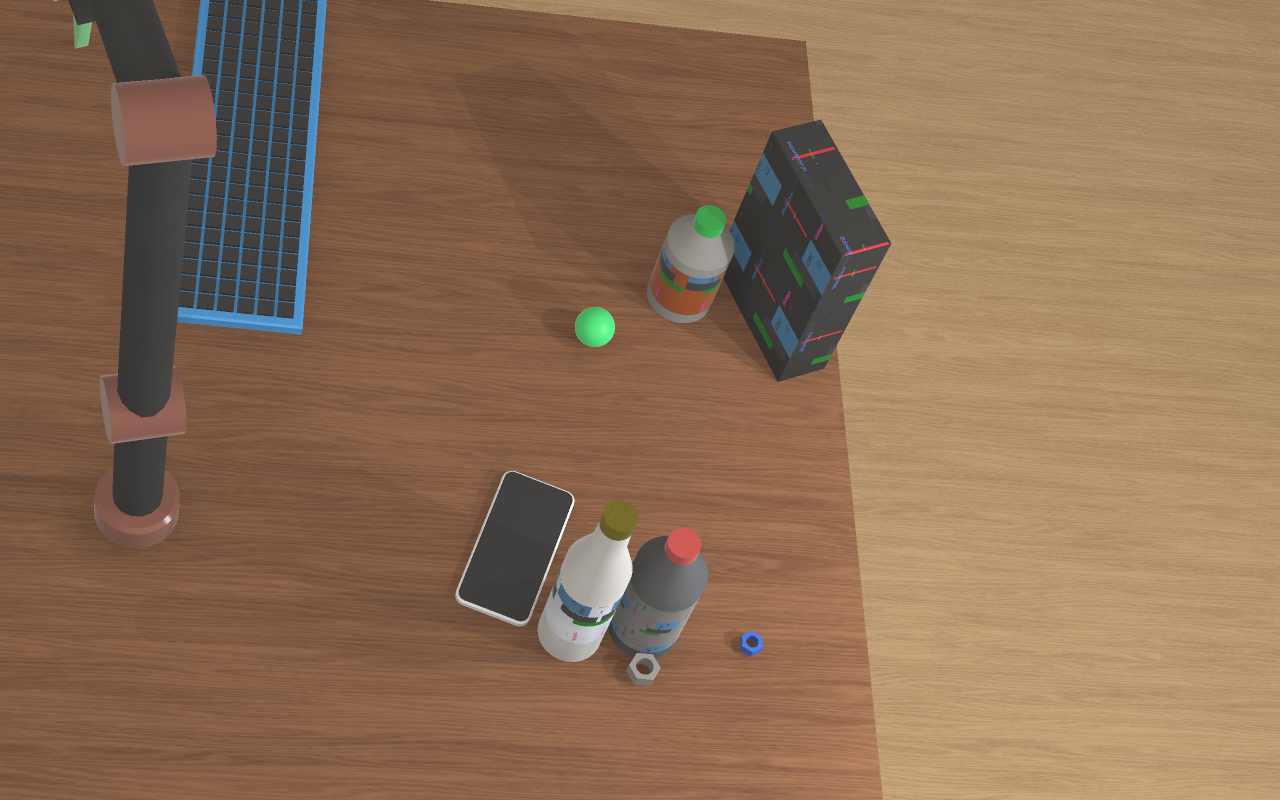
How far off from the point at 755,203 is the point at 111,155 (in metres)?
0.64

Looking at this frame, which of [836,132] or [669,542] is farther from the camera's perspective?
[836,132]

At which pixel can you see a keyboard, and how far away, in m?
(254, 165), 2.281 m

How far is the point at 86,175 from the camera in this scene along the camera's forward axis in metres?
2.25

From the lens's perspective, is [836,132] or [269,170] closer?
[269,170]

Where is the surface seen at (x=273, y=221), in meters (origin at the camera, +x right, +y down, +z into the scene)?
(-0.361, -0.176, 2.252)

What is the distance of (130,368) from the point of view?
5.994 feet

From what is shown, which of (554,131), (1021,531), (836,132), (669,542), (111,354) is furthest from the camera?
(836,132)

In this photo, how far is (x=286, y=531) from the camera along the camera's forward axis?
6.893 feet

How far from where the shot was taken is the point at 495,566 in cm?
211.9

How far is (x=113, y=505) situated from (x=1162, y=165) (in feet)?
7.41

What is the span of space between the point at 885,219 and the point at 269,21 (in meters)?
1.46

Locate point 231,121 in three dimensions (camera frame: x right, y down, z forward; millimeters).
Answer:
(-412, -281, 2306)

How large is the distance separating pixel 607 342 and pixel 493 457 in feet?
0.57

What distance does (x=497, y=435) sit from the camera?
2201 millimetres

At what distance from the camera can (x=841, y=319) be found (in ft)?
7.34

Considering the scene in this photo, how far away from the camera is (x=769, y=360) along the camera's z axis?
2.31 metres

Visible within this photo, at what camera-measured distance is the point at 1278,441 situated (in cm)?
354.8

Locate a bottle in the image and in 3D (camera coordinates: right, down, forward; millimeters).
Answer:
(691, 265), at (50, -131, 2233)
